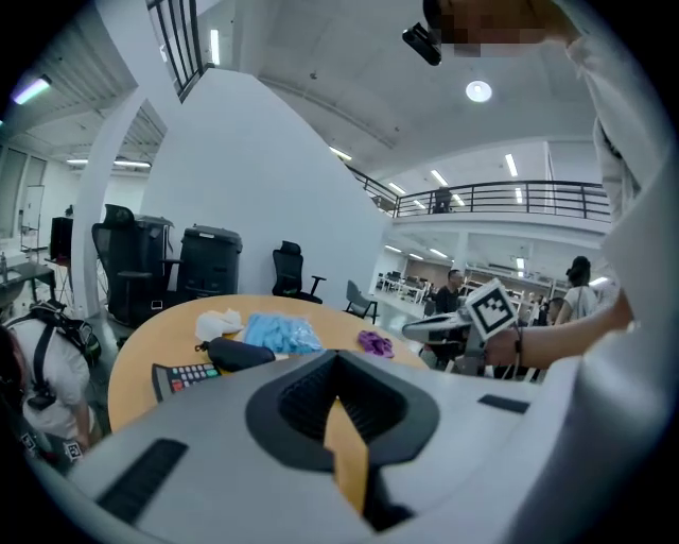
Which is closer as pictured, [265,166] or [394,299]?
[265,166]

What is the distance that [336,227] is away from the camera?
2680mm

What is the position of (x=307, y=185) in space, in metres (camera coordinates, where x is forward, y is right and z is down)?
(2.205, -0.475, -1.288)

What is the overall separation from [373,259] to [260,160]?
2.744 meters

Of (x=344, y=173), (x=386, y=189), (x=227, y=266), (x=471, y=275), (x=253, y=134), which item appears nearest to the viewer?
(x=227, y=266)

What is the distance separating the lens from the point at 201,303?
1.781ft

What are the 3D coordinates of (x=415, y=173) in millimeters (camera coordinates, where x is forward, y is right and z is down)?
(4179, 2340, -2987)

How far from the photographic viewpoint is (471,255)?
11.652 feet

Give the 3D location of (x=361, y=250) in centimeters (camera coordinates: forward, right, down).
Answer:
(314.2, 44.6, -41.9)

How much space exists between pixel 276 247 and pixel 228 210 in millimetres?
778

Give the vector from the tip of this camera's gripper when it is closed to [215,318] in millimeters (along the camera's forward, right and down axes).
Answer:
(265, -353, 79)

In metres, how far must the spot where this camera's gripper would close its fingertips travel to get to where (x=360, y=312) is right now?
2.065

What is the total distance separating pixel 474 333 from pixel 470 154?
17.419 ft

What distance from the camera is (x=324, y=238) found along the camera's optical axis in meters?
2.576

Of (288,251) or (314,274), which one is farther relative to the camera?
(314,274)

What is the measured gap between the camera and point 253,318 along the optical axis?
494 mm

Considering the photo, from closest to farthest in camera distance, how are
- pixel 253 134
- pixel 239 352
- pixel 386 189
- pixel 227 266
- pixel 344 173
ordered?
pixel 239 352
pixel 227 266
pixel 253 134
pixel 344 173
pixel 386 189

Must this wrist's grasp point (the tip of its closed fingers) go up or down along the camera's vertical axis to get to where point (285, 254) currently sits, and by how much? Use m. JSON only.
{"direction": "up", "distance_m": 0.286}

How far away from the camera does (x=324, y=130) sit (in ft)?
12.443

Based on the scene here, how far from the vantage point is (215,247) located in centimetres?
122.7

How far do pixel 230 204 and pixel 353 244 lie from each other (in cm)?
211.5

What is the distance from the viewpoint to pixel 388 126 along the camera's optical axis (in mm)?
3392

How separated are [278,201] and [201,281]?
1396mm

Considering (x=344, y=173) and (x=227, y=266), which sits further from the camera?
(x=344, y=173)

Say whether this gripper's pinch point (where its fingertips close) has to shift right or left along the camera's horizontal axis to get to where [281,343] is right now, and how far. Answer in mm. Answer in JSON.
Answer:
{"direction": "left", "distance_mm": 173}

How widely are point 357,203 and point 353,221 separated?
35.7 centimetres

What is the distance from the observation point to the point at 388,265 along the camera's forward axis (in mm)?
5653
